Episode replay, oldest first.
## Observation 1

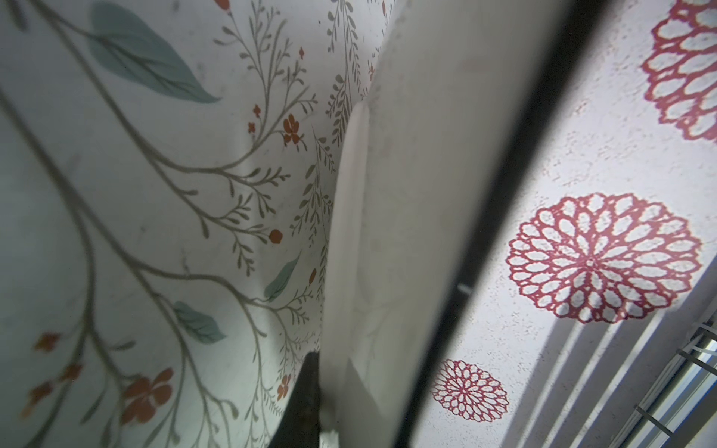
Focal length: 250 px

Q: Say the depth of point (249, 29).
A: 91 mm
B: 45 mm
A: A
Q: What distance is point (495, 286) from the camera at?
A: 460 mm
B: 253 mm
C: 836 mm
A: A
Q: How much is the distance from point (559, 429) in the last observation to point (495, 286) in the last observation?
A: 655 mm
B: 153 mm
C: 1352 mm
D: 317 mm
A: D
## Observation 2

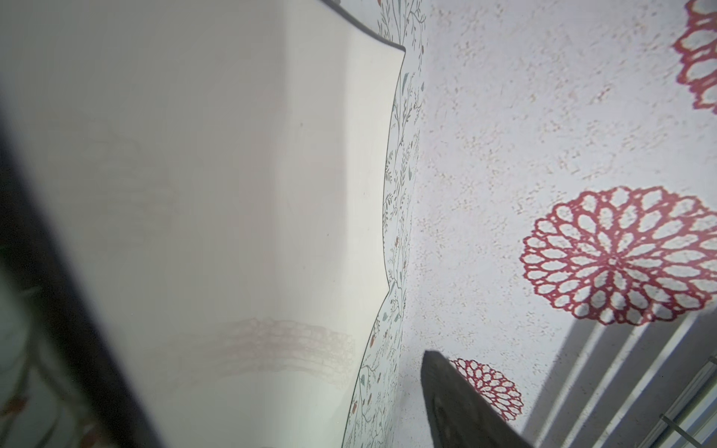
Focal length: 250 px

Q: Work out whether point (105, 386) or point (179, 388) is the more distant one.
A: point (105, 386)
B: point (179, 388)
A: B
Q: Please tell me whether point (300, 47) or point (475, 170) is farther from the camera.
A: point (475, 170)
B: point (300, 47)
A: A
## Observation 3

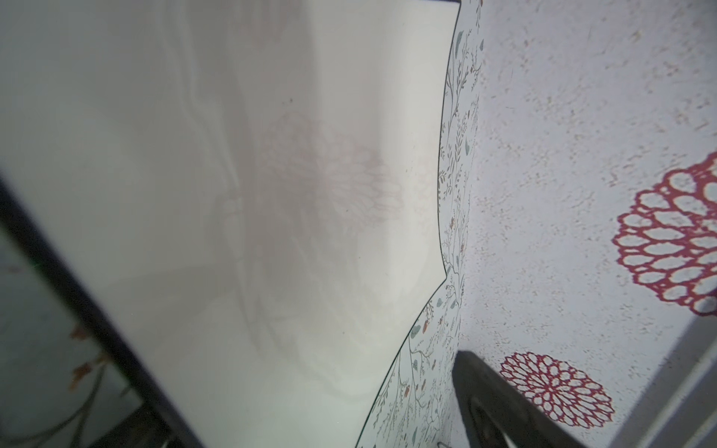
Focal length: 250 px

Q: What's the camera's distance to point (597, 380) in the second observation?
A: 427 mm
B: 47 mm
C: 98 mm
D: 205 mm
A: A
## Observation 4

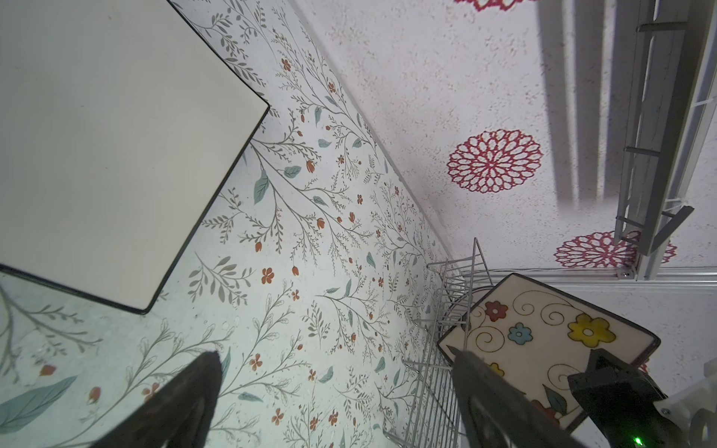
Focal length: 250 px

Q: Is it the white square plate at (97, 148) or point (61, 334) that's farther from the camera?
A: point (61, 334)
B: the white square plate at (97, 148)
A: B
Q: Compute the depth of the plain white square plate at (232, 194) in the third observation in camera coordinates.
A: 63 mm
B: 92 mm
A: B
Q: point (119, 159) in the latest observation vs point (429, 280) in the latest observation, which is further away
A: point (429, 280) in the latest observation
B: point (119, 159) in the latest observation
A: A
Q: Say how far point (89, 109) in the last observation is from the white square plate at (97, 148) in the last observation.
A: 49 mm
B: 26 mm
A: B
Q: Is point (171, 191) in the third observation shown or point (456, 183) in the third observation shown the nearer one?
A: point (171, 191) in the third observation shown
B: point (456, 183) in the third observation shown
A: A
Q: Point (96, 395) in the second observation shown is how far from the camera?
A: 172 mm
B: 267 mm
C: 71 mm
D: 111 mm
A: C
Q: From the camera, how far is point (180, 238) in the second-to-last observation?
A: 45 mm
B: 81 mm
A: B
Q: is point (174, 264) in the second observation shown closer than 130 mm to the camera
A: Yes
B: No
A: A
